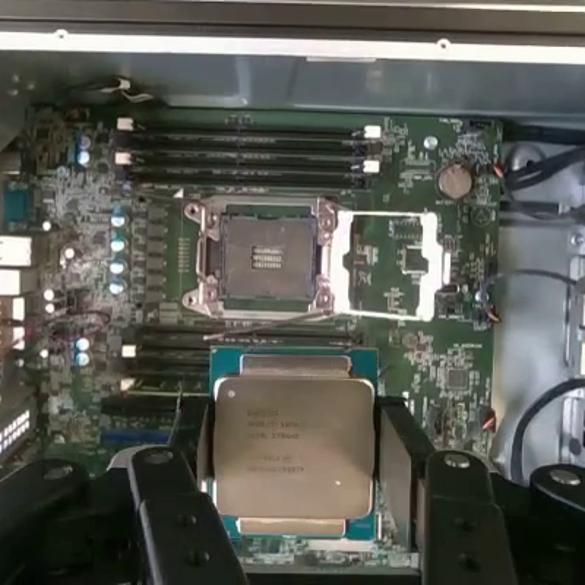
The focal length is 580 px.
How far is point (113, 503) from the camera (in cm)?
10.3
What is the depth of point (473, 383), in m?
0.36
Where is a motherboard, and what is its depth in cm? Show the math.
Location: (268, 234)
Edges: (37, 287), (478, 287)
Span in the image = 478 - 37 = 441 px
Physical span ~ 27.5 cm
Distance = focal length * physical span / span in the image = 580 * 27.5 / 441 = 36.2 cm
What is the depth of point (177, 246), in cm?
35.9
